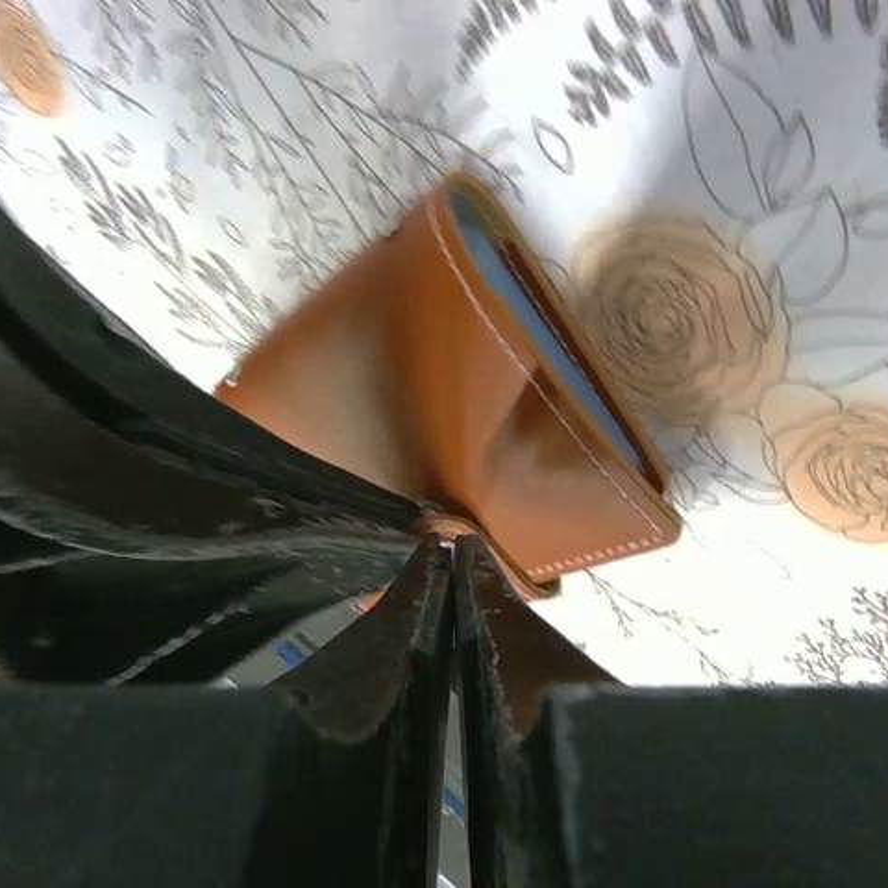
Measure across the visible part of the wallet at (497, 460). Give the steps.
True size: about 7.8 cm
Edge pixels: (337, 274), (588, 567)
Size in the image = sqrt((588 - 337)^2 + (567 - 274)^2) = 386 px
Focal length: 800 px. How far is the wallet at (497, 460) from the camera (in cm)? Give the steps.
Distance from the camera = focal length * true size / size in the image = 800 * 7.8 / 386 = 16.2 cm
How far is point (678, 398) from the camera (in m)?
0.146
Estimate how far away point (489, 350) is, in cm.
14.2
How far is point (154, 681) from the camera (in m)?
0.141
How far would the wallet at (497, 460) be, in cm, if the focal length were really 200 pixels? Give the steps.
Distance from the camera = focal length * true size / size in the image = 200 * 7.8 / 386 = 4.0 cm
